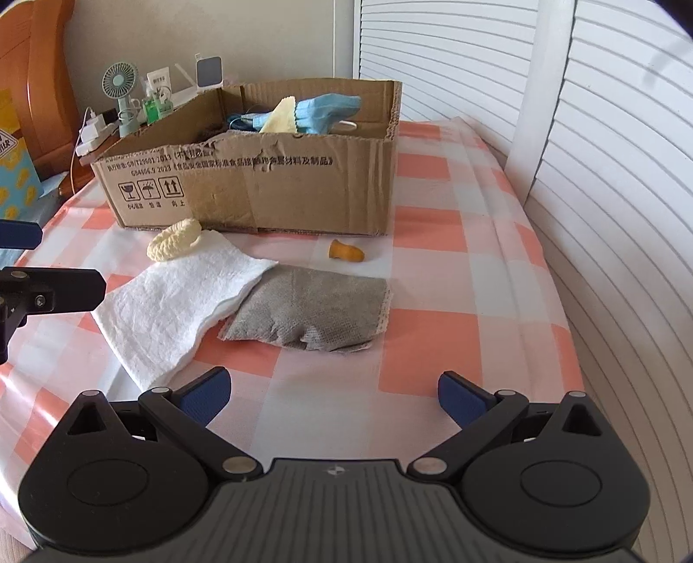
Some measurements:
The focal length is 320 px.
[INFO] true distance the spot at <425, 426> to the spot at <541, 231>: 29 centimeters.
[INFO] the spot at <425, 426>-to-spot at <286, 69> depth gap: 66 centimeters.
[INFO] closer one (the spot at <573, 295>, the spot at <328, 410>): The spot at <328, 410>.
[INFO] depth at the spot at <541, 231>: 31 centimeters.
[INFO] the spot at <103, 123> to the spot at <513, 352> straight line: 97 centimeters.
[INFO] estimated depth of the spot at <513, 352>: 16 centimeters.
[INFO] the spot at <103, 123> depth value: 59 centimeters.
